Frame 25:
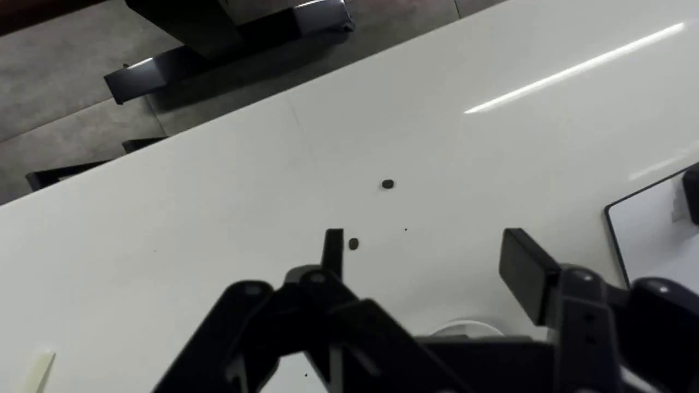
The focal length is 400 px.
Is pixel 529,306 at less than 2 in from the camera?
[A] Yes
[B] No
[B] No
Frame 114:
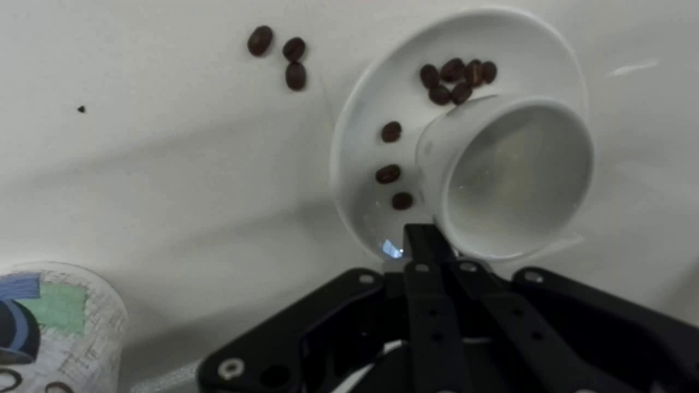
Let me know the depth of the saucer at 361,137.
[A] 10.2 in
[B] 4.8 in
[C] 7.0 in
[C] 7.0 in
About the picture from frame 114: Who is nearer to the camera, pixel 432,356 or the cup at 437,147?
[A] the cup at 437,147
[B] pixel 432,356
[B] pixel 432,356
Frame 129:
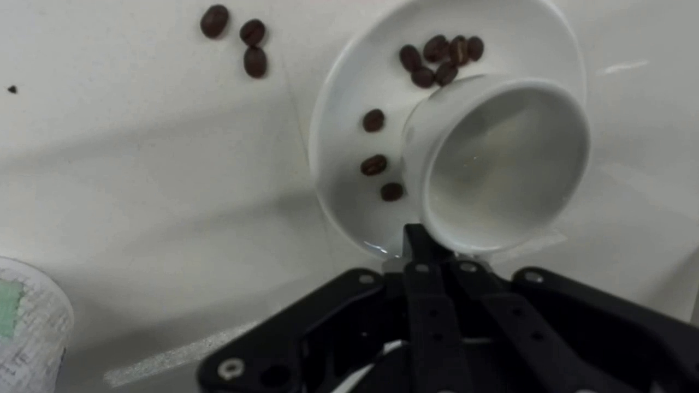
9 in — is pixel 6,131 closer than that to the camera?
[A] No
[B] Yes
[B] Yes
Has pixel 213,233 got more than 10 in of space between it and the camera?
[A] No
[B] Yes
[A] No
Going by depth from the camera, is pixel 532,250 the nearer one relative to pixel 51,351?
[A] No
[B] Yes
[A] No
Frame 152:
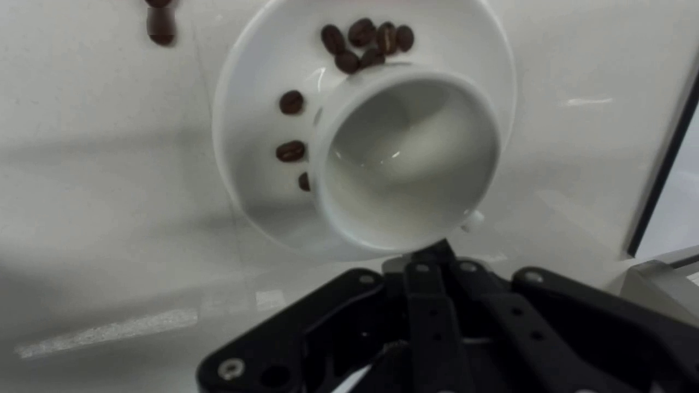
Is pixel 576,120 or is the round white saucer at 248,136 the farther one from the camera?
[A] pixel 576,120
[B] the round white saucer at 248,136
[A] pixel 576,120
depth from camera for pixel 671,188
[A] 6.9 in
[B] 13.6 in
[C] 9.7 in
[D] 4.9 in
[C] 9.7 in
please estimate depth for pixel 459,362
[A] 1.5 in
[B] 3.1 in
[B] 3.1 in
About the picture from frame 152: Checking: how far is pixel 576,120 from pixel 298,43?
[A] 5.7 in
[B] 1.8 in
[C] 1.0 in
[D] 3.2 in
[A] 5.7 in
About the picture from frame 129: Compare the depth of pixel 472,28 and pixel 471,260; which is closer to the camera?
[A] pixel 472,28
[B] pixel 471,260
[B] pixel 471,260
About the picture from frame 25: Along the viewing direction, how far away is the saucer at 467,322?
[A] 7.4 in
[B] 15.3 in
[B] 15.3 in
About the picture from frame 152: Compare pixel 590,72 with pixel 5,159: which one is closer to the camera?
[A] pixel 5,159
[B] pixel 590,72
[A] pixel 5,159
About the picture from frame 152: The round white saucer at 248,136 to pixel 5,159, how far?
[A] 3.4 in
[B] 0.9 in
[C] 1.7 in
[A] 3.4 in
